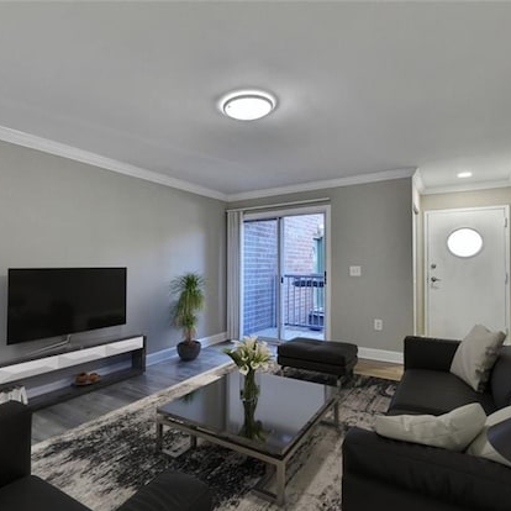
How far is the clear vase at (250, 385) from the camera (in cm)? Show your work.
Opposite edges: (250, 368), (250, 401)
Real size ≈ 23.7 cm
Apparent size = 401 - 368 = 33 px
Focal length ≈ 340 px
Distance from the camera = focal length × real size / apparent size = 340 × 23.7 / 33 = 244.2 cm
